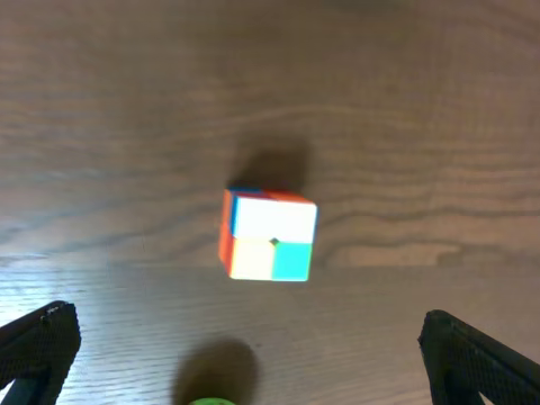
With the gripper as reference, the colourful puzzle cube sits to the right.
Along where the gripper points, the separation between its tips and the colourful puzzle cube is 0.12 m.
